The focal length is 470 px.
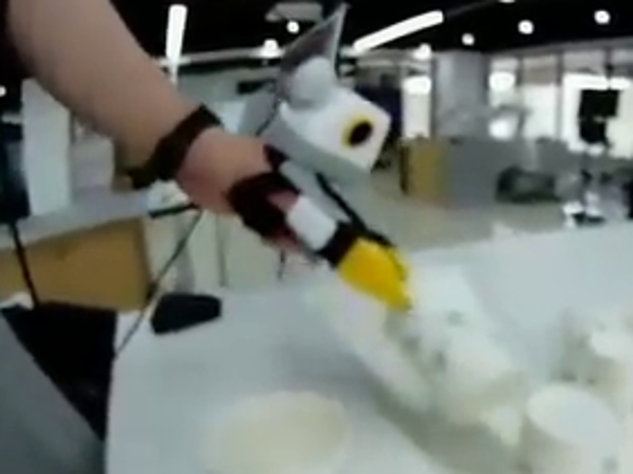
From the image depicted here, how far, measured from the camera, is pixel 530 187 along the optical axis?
478.6cm

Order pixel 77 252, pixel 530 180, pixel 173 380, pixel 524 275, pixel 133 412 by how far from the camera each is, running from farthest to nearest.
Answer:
pixel 530 180
pixel 77 252
pixel 524 275
pixel 173 380
pixel 133 412

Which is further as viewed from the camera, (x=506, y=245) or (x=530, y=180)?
(x=530, y=180)

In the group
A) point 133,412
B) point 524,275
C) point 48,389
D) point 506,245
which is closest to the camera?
point 48,389

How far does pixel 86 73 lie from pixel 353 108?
0.720ft

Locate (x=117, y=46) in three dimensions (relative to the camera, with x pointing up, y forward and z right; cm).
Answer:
(16.0, 34.9, -17.0)

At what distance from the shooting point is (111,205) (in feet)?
6.60

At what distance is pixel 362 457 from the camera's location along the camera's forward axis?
1.008ft

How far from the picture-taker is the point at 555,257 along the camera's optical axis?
74.4 centimetres

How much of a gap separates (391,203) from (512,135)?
5.252 feet

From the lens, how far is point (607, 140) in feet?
13.24

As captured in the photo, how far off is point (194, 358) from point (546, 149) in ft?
16.62

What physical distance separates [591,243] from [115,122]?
83.6 centimetres

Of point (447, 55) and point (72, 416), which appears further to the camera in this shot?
point (447, 55)

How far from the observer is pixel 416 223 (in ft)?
14.93

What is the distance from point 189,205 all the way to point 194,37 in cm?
561.4

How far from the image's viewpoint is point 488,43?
531.7 centimetres

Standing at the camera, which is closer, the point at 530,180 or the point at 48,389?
the point at 48,389

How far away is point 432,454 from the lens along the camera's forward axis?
29.8 centimetres

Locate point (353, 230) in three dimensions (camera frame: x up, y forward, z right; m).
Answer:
(0.004, 0.313, 0.024)

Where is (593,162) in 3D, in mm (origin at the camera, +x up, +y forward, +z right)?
(903, 4442, 2877)

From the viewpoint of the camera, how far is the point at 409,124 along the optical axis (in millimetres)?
5583

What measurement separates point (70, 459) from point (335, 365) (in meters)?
0.26
